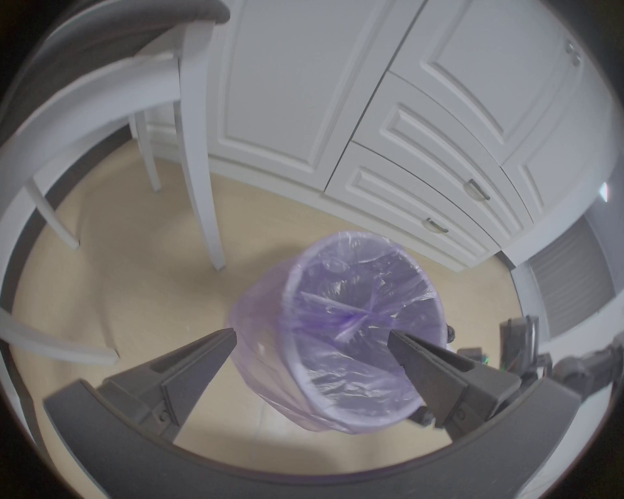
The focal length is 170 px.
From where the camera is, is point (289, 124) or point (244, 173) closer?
point (289, 124)

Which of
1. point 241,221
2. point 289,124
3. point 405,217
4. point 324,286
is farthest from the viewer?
point 405,217

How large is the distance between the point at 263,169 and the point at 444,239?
693 millimetres

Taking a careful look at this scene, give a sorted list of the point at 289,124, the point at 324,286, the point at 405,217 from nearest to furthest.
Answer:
the point at 324,286, the point at 289,124, the point at 405,217

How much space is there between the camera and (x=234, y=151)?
43.1cm

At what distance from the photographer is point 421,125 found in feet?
0.932

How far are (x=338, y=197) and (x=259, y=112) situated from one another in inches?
12.77

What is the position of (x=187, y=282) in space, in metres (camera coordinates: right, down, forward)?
(-0.280, 0.073, 0.325)

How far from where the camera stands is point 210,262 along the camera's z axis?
368 mm

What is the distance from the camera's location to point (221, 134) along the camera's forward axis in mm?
390

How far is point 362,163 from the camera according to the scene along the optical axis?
40.3 centimetres

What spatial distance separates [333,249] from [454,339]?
0.706 meters

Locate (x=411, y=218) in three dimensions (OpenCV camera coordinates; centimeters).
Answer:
(33.7, -10.6, 51.1)

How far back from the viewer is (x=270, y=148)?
0.414 meters

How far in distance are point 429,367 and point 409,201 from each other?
518mm

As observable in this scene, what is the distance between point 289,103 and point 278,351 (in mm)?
462

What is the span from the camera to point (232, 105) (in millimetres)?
318

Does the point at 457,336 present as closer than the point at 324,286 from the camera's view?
No

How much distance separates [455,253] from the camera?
583 millimetres

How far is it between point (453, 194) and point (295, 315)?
0.549 m

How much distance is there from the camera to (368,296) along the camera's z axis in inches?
10.05

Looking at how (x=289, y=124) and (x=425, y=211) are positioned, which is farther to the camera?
(x=425, y=211)

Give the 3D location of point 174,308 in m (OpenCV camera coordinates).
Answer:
(-0.293, 0.125, 0.286)
